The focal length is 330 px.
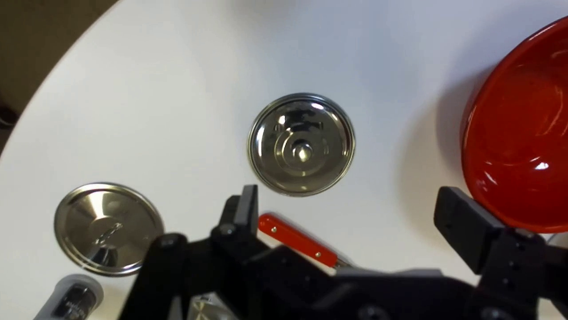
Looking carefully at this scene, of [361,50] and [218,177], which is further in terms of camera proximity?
[218,177]

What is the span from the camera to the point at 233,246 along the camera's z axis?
0.106m

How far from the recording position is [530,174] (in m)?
0.285

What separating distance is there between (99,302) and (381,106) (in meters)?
0.330

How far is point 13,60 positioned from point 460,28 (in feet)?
3.934

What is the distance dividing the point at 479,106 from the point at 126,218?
0.990 feet

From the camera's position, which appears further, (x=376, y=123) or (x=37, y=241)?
(x=37, y=241)

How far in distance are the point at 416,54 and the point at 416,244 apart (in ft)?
0.588

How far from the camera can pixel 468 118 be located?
0.217 metres

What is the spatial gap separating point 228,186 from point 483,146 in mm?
226

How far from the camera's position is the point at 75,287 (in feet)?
1.006

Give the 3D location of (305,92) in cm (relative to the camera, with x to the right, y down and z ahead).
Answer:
(1.7, -5.7, 27.1)

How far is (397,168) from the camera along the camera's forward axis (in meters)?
0.295

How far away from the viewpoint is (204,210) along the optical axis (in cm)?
30.3

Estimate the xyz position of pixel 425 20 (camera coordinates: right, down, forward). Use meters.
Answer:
(0.109, -0.109, 0.253)

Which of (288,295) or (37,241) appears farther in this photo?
(37,241)

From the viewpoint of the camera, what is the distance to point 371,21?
0.832 ft

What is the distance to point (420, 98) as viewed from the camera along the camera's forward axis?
0.898 ft

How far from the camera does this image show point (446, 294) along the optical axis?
89 millimetres

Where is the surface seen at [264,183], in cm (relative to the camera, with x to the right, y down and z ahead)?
(-1.8, 2.0, 29.2)

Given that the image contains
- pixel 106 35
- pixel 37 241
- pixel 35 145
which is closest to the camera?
pixel 106 35

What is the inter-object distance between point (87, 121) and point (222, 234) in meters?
0.225

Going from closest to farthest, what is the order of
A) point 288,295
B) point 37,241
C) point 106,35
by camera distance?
1. point 288,295
2. point 106,35
3. point 37,241
